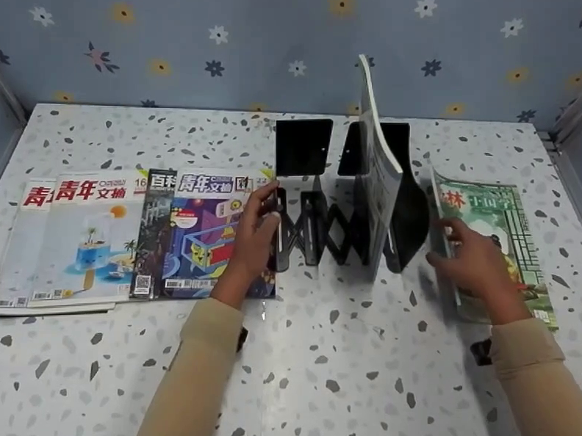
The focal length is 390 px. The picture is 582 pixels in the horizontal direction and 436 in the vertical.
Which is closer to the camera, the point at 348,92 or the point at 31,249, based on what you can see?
the point at 31,249

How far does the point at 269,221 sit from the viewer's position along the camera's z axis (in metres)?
0.519

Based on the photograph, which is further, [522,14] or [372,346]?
[522,14]

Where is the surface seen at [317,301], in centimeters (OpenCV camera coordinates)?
(4.2, 13.5, 63.4)

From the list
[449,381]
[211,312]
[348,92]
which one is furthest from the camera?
[348,92]

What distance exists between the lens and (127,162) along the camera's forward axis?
74.6cm

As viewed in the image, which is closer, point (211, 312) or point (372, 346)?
point (211, 312)

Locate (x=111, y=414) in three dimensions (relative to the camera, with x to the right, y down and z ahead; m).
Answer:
(-0.245, 0.270, 0.527)

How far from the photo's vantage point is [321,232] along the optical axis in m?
0.697

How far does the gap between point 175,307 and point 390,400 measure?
13.65 inches

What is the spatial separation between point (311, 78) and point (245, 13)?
0.179m

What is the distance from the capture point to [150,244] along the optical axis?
0.652m

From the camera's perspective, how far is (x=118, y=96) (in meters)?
0.805

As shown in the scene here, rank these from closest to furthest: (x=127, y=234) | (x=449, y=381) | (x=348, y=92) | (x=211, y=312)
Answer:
(x=211, y=312) < (x=449, y=381) < (x=127, y=234) < (x=348, y=92)

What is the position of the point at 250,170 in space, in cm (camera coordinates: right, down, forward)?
(-8.1, -9.4, 75.5)

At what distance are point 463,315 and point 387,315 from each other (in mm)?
114

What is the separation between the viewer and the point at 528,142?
0.860 m

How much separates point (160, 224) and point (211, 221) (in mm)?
89

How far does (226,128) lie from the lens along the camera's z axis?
2.663 feet

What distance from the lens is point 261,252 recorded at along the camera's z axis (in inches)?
20.74

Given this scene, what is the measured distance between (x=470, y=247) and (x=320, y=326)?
25.3 centimetres

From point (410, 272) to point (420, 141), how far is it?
31.3 centimetres

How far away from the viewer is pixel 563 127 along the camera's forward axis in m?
0.887
